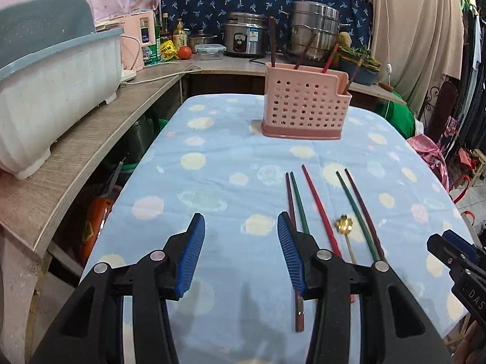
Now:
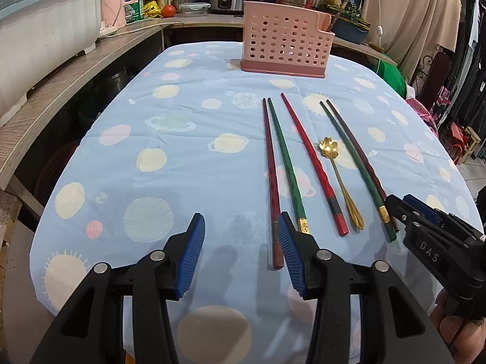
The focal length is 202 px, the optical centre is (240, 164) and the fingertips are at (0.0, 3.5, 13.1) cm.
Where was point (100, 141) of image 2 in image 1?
[135, 214]
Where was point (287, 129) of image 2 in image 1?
[309, 208]
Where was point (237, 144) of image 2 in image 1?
[266, 226]
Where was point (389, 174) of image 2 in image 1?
[394, 241]
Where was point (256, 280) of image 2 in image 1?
[283, 339]
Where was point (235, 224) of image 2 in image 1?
[267, 300]
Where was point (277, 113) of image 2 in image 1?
[299, 190]
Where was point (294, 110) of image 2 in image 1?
[314, 184]
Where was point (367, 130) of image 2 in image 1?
[378, 198]
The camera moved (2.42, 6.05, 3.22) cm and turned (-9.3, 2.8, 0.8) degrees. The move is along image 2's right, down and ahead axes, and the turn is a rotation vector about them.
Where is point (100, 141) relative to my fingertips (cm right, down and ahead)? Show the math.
In image 1: (135, 214)
Lens distortion: too large to triangulate
Depth by eye ~ 21.9 cm
Right of the camera ~ -18.4 cm
Down from the camera ~ -2.9 cm
Offset = (right, down, depth) - fingertips = (-18.4, -2.9, 21.9) - (0.0, 3.5, 13.1) = (-18.4, -6.4, 8.8) cm
Would the fingertips close on that exact spot? no
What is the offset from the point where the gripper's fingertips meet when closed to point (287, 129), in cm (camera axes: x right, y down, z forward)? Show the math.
In image 1: (309, 208)
Lens distortion: too large to triangulate
Depth by eye ~ 25.1 cm
Right of the camera ~ 6.1 cm
Down from the camera ~ -4.4 cm
Offset = (right, down, depth) - fingertips = (6.1, -4.4, 25.1) - (0.0, 3.5, 13.1) = (6.1, -7.9, 12.0) cm
Would the fingertips close on that exact spot? no
